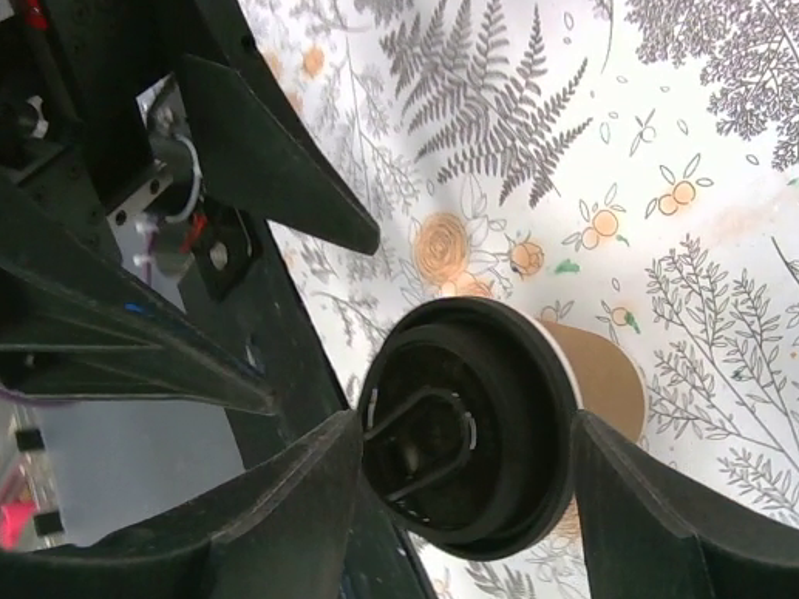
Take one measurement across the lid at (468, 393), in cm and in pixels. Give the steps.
True span ~ 8.4 cm
Edges: (454, 554), (477, 300)
Span in the image = sqrt((477 - 454)**2 + (554 - 300)**2) = 255 px
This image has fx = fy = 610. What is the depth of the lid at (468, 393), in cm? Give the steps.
Depth = focal length * true span / span in the image = 610 * 8.4 / 255 = 20.1 cm
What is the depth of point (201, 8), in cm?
18.8
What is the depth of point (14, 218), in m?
0.143
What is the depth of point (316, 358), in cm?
40.6
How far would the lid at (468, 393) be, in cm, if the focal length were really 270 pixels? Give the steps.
Depth = focal length * true span / span in the image = 270 * 8.4 / 255 = 8.9 cm
